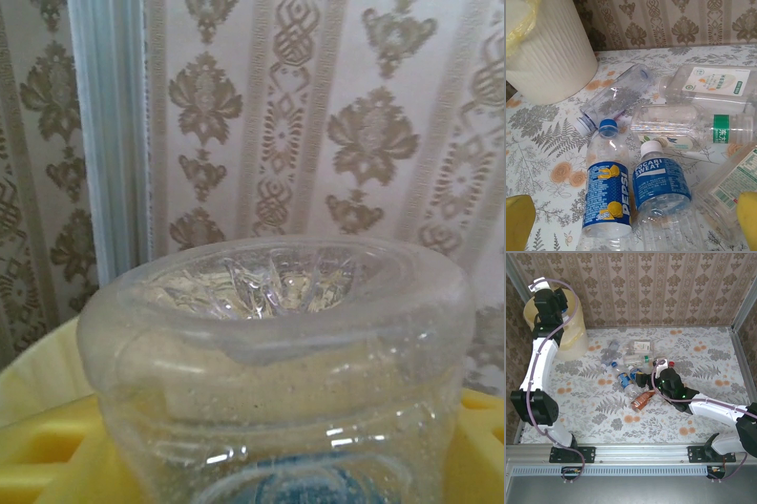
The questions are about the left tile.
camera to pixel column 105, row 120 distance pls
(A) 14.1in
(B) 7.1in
(A)
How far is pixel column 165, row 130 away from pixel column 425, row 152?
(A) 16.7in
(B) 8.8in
(B)
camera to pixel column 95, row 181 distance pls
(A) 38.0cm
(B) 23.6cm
(A)
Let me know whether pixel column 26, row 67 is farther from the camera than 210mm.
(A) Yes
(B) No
(A)
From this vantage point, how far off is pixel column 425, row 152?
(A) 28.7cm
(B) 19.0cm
(A)
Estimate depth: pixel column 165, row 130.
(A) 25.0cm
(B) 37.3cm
(B)
